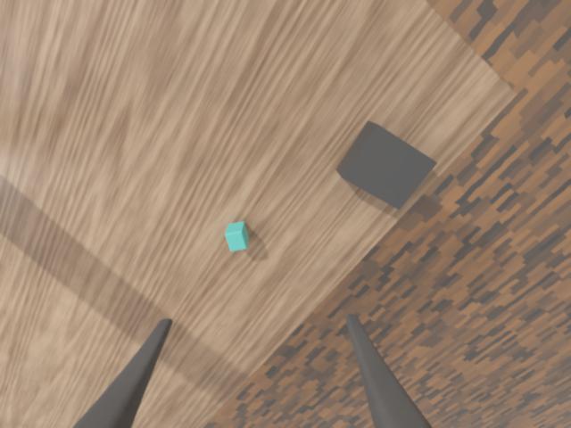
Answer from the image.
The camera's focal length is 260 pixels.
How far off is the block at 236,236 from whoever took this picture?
32.0 cm.
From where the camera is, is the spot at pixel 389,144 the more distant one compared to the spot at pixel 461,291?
No.
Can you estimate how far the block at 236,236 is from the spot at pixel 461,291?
140.2 cm.
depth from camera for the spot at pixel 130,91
27.3 cm.
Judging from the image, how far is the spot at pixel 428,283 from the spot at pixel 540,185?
60.0 cm.
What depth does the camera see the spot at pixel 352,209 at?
34.1 cm.
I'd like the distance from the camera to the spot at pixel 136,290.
38.6 cm.
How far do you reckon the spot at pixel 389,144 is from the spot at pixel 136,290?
38.9 cm.
